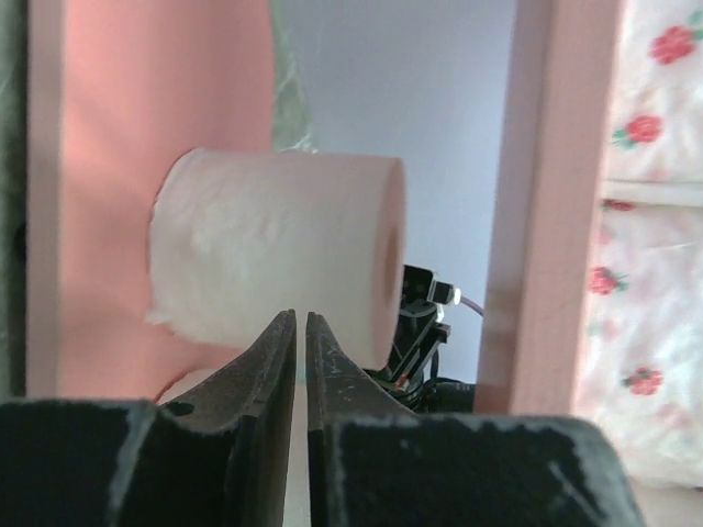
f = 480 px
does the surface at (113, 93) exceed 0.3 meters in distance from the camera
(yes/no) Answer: no
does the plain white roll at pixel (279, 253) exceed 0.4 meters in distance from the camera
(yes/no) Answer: no
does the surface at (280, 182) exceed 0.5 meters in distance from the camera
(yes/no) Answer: no
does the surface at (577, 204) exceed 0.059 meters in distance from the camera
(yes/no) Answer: yes
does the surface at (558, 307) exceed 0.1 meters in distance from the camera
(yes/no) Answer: yes
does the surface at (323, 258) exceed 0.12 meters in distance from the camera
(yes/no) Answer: yes
